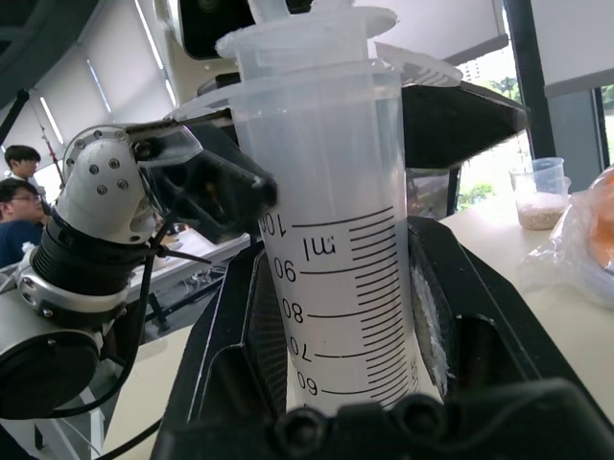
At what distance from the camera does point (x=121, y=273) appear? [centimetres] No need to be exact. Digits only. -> 23
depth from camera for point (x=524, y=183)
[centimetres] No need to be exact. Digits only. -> 51
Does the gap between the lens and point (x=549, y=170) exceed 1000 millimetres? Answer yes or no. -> No.
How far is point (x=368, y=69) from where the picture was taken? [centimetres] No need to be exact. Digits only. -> 7
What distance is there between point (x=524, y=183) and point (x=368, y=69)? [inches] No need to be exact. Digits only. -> 21
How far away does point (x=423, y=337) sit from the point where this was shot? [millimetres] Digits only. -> 82
